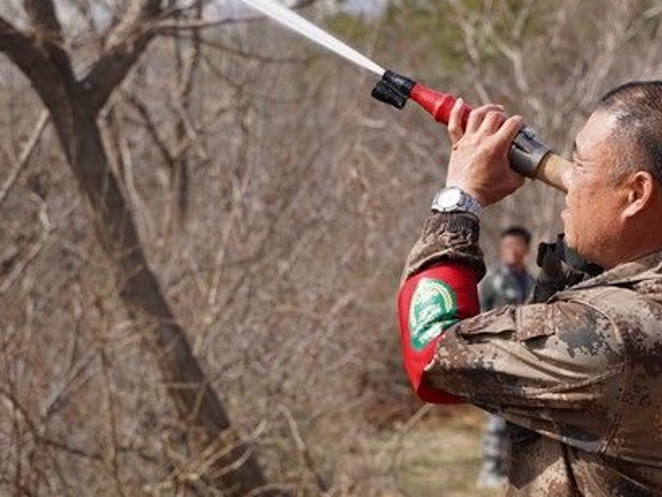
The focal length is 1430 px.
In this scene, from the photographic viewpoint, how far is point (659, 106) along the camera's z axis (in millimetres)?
2702

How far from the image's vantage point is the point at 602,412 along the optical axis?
259 cm

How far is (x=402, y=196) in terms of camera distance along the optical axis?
36.8ft

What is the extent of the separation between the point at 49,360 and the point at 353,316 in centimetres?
299

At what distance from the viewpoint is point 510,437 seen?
9.26 ft

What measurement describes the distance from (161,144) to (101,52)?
5.01ft

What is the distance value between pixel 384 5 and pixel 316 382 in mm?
3245

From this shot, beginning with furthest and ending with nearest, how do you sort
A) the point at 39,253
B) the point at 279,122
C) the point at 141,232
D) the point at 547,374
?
the point at 279,122, the point at 141,232, the point at 39,253, the point at 547,374

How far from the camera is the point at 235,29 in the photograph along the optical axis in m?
9.98

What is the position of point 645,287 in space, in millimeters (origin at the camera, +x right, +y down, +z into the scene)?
(596, 73, 2686)

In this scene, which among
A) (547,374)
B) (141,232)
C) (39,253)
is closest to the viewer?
(547,374)

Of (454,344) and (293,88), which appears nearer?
(454,344)

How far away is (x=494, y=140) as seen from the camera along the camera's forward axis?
287 cm

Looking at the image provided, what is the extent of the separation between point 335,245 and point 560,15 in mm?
4963

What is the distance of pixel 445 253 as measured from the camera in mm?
2792

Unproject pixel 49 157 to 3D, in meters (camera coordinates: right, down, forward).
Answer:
(-1.86, -0.60, 9.75)

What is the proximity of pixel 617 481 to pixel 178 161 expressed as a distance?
253 inches

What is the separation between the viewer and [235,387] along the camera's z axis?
26.6ft

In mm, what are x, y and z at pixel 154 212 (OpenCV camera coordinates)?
(-1223, -245, 10150)

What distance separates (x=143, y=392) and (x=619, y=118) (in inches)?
206

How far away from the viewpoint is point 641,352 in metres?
2.59

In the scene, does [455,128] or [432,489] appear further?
[432,489]

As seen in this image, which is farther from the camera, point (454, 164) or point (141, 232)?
point (141, 232)
